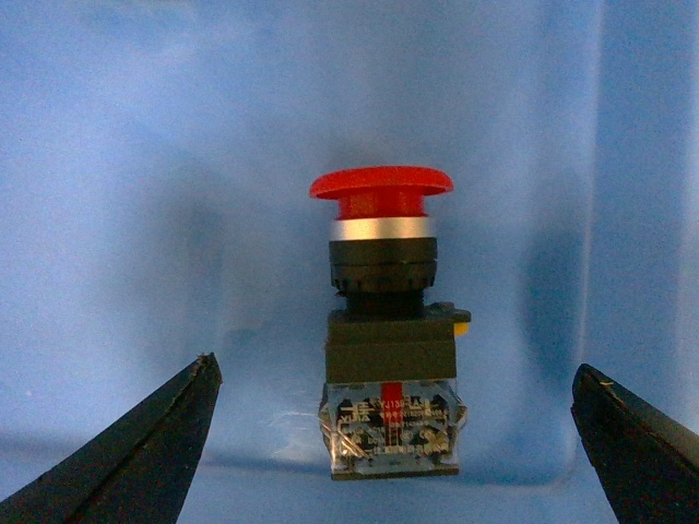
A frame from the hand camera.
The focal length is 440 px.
Which way do you shift the gripper sideways to widen the gap between it and the blue tray @ (163, 164)? -> right
If you use the button @ (386, 329) as a reference, is the blue tray @ (163, 164) on the left or the right in the photo? -> left
The blue tray @ (163, 164) is the goal: which vertical direction on screen gets the button @ (386, 329) there? -> up
Does a forward move of 2 centimetres take the gripper's fingertips past the blue tray @ (163, 164)? (yes/no) -> no
